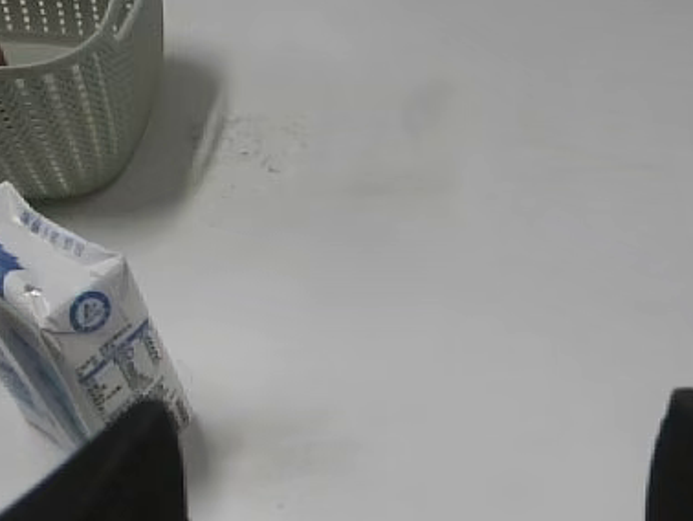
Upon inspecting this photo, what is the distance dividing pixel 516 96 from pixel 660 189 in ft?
0.33

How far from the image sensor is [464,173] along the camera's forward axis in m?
0.45

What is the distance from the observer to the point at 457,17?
54.5 cm

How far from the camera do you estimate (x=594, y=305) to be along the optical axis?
38.5cm

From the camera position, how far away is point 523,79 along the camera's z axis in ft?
1.64

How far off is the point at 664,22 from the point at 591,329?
0.24 meters

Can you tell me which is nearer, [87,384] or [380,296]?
[87,384]

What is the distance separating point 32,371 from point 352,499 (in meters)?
0.12

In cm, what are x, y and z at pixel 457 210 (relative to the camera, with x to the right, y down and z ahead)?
(5.3, -2.4, 43.2)

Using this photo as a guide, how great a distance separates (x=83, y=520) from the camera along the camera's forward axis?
0.09 metres

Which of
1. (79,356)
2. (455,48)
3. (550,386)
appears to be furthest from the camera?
(455,48)

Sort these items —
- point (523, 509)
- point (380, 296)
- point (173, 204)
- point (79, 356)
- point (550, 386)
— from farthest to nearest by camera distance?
point (173, 204), point (380, 296), point (550, 386), point (523, 509), point (79, 356)

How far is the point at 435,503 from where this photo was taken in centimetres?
32.7

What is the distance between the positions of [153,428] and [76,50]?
0.31 metres

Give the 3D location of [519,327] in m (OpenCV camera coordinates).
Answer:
(0.074, 0.029, 0.379)

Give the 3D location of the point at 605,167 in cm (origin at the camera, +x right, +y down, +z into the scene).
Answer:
(13.1, -4.7, 44.5)

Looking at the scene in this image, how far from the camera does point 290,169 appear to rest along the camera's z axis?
0.46 m

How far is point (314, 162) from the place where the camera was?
18.24 inches

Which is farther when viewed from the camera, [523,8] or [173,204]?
[523,8]

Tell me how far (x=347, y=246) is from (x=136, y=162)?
126 millimetres

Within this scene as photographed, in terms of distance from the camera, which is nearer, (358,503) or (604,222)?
(358,503)

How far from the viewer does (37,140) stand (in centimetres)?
40.9

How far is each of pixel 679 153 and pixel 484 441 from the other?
201mm
